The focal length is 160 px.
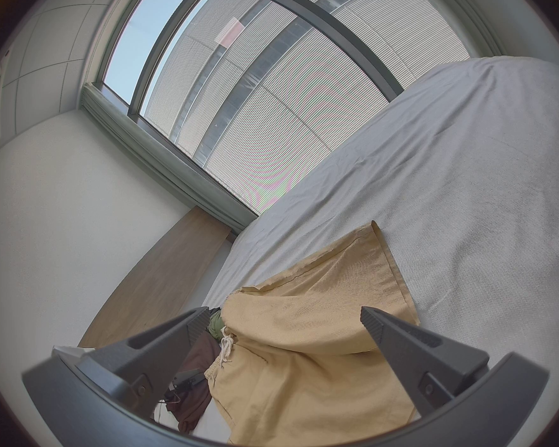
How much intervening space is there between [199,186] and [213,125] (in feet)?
1.61

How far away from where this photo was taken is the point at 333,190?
527 millimetres

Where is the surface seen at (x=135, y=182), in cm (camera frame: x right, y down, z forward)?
(-126.3, -36.5, 113.9)

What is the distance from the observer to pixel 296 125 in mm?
1026

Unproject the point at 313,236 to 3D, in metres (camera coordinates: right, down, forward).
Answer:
(0.091, 0.034, 0.438)

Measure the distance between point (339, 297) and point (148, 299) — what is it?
1.05 m

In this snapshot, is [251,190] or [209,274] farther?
[251,190]

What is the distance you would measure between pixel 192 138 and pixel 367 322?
1577mm

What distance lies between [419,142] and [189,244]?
4.489 ft

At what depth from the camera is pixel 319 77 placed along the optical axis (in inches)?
32.29

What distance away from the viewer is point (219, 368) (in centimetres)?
31.6

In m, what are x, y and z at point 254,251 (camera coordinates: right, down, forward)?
(-0.120, 0.135, 0.773)

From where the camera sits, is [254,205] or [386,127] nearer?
[386,127]

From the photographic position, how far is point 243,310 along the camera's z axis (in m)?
0.33

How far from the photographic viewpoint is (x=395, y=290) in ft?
0.56

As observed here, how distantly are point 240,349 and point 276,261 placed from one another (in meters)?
0.27

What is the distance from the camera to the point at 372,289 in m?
0.20

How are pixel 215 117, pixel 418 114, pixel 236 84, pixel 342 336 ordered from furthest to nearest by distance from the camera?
pixel 215 117, pixel 236 84, pixel 418 114, pixel 342 336

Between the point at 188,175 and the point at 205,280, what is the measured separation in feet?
2.69

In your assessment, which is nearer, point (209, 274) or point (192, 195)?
point (209, 274)

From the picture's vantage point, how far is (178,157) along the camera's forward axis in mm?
1223

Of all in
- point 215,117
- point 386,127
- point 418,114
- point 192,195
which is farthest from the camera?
point 192,195

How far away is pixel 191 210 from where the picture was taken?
1.33 metres
